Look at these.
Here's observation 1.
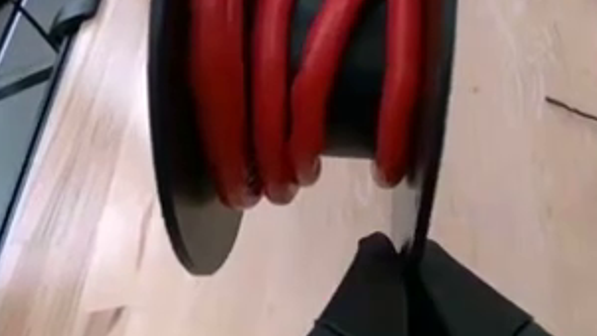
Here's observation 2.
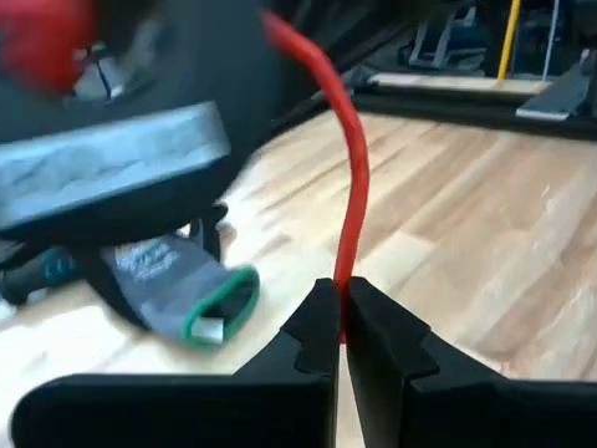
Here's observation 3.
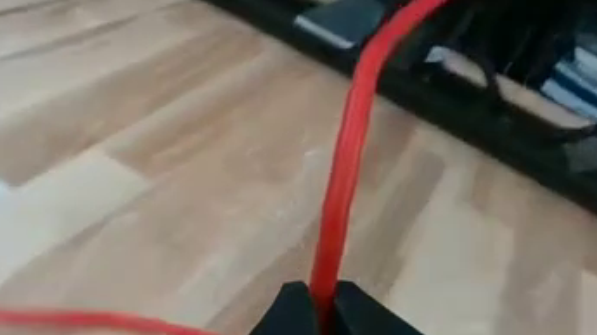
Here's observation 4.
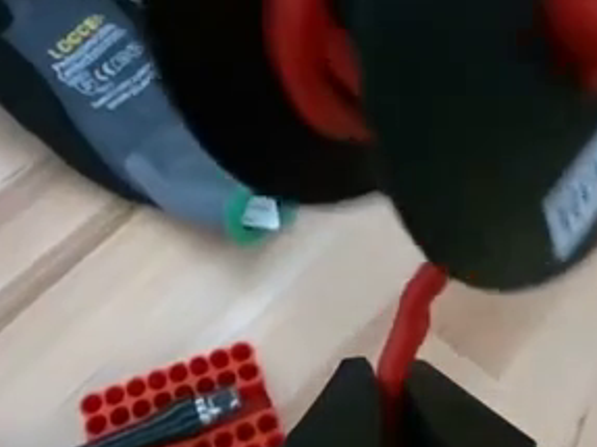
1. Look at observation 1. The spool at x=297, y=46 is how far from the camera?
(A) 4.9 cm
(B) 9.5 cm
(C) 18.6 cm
(B)
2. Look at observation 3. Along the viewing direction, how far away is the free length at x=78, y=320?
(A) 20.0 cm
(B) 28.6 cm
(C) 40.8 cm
(A)
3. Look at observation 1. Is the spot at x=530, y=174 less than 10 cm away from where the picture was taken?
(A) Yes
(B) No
(B)
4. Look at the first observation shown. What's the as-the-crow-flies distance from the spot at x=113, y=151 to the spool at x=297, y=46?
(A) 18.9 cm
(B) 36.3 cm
(B)
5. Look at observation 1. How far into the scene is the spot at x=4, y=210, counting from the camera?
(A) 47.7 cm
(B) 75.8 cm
(A)
